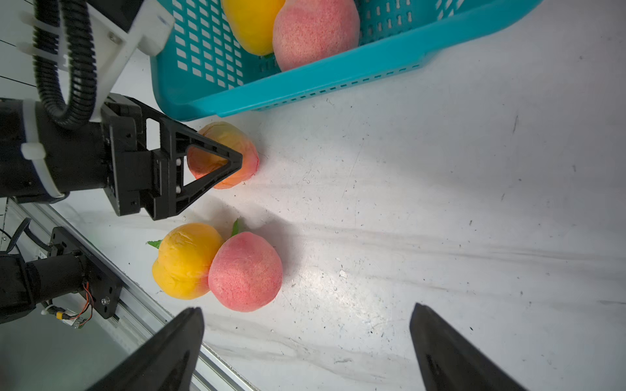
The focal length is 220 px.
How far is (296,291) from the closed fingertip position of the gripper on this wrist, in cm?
17.2

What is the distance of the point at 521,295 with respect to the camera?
0.618 ft

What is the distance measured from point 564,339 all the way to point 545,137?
15.6cm

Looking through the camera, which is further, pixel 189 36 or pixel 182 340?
pixel 189 36

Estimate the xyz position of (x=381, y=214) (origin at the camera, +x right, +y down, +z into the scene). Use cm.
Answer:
(7.7, 1.8, 22.6)

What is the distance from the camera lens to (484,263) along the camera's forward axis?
0.20 m

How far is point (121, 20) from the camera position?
140 millimetres

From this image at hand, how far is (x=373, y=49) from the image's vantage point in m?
0.13

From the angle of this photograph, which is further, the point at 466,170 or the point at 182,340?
the point at 466,170

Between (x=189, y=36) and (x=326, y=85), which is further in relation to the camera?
(x=189, y=36)

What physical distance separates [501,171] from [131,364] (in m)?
0.27

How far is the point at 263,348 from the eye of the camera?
10.72 inches

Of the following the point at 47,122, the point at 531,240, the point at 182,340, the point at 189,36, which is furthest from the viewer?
the point at 189,36

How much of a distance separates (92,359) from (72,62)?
1.643 feet

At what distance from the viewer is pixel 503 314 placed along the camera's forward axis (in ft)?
0.63

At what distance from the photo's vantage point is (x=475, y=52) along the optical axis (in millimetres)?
198

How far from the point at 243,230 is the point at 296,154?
0.11m

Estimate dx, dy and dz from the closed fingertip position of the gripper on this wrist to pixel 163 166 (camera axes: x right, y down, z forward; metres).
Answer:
(-0.101, -0.070, 0.060)

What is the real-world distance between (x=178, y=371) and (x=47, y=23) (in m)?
0.17

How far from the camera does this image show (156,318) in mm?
333

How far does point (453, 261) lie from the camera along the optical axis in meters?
0.20

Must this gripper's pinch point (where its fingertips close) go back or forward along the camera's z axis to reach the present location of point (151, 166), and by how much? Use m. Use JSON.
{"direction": "forward", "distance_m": 0.066}

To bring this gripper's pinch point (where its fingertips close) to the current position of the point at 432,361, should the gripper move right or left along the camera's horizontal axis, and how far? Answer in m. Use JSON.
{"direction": "right", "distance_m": 0.049}

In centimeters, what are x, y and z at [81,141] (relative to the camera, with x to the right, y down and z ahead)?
(-15.0, -3.4, 14.5)

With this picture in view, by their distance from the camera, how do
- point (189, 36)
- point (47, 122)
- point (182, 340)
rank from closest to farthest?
1. point (182, 340)
2. point (47, 122)
3. point (189, 36)

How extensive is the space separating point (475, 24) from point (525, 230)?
167 millimetres

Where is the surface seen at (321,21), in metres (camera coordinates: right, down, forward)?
(0.012, -0.127, 0.172)
